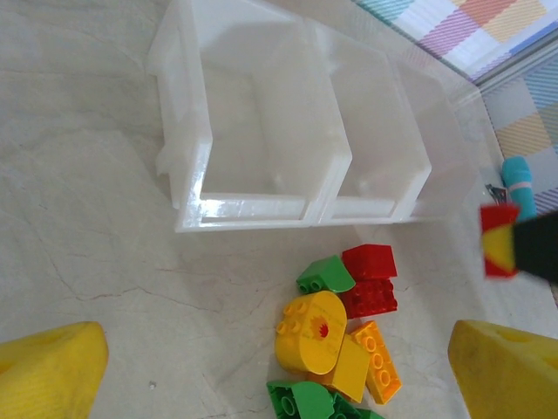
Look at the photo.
The lateral move that lines the hand up with the yellow lego at (310, 331) is 2.7 centimetres right.
Looking down the gripper's axis, the fingertips are behind the yellow lego at (310, 331) by 12.0 centimetres.
Distance from the fingertips to the green curved brick at (328, 274): 19.5 centimetres.
